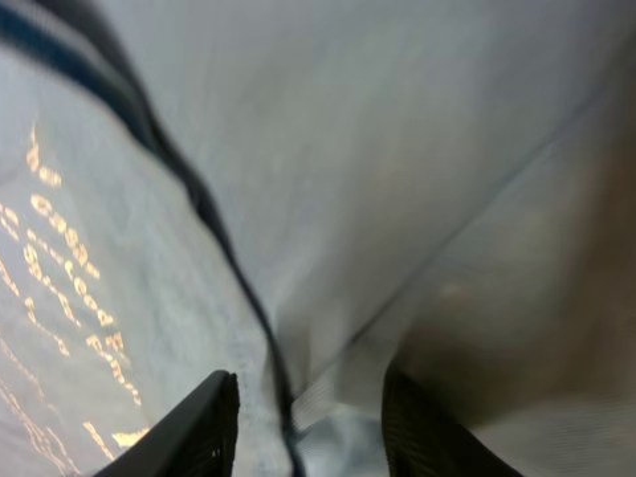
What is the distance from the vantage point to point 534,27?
0.210ft

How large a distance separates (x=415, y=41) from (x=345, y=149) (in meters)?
0.024

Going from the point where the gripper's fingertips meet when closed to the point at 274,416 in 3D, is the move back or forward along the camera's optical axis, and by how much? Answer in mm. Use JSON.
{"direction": "forward", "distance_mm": 41}

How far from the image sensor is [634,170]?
0.216ft

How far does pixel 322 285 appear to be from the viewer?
0.105m

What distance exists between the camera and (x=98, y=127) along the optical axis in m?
0.119

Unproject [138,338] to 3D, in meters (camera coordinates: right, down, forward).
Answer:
(-0.066, 0.037, 0.157)

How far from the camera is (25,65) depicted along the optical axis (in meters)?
0.121

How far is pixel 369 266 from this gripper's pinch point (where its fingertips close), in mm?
31

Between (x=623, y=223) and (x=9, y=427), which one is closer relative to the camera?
(x=623, y=223)

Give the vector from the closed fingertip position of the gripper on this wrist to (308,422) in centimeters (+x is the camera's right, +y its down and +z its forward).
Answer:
(-0.1, 2.1, 3.4)

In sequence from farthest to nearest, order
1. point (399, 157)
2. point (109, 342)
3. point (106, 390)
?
1. point (106, 390)
2. point (109, 342)
3. point (399, 157)

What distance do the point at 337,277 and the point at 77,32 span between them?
0.298 feet

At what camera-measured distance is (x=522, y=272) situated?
0.263 ft

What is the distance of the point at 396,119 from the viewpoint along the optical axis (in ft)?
0.261

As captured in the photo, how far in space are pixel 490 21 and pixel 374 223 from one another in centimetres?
4.2

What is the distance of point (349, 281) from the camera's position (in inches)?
3.94

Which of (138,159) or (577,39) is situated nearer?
(577,39)

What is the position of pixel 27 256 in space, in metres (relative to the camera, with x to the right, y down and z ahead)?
(-0.118, 0.007, 0.171)

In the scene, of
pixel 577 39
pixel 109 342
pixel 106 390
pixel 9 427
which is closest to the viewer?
pixel 577 39

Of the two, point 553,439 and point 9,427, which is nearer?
point 553,439

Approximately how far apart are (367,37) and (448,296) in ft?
0.173

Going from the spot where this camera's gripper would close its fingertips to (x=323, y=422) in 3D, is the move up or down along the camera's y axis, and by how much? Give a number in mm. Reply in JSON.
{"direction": "down", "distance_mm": 19}

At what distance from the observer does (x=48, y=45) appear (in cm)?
11.3

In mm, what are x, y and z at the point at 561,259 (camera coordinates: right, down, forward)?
(43, 4, 76)

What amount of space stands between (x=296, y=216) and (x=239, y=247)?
22 millimetres
